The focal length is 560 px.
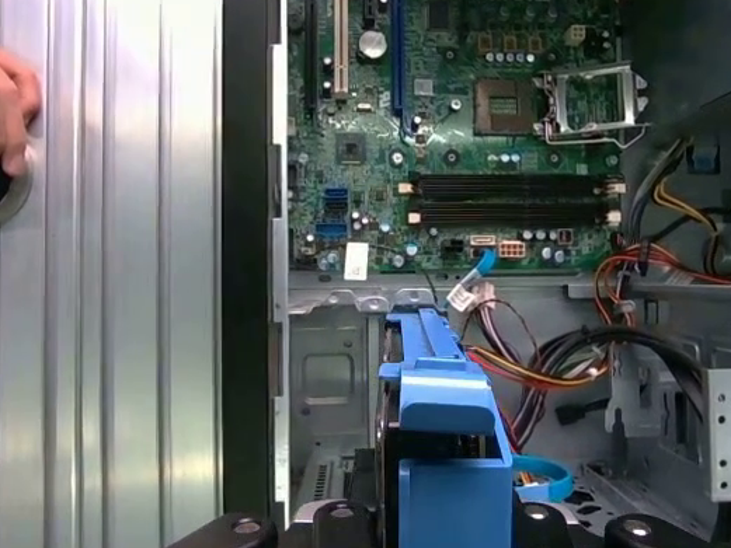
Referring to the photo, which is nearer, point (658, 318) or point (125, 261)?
point (658, 318)

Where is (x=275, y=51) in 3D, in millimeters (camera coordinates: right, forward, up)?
(-39, 242, 98)

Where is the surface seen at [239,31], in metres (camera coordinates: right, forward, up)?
(-0.053, 0.235, 0.103)

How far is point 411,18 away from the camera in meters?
0.40

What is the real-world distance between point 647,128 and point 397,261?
0.648 ft

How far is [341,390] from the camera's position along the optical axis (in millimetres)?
405

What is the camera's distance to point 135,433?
0.41 meters

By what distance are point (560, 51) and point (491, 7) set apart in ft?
0.20

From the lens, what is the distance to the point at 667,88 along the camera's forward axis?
13.58 inches

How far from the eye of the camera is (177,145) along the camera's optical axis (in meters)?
0.41

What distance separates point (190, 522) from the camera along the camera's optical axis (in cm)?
40.8

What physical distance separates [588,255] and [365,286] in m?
0.16

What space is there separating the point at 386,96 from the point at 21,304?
0.989ft

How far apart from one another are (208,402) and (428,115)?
0.858 ft

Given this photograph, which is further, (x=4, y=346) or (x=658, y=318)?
(x=4, y=346)

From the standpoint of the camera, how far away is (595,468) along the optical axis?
0.40 meters

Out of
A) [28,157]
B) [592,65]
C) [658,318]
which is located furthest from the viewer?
[28,157]

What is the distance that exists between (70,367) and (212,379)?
0.332 feet

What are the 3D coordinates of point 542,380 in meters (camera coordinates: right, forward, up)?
(0.107, 0.331, -0.064)

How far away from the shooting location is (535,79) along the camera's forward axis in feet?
1.30

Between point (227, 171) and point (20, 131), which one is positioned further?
point (20, 131)

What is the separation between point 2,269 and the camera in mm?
407

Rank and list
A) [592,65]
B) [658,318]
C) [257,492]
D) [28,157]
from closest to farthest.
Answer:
[257,492] < [658,318] < [592,65] < [28,157]
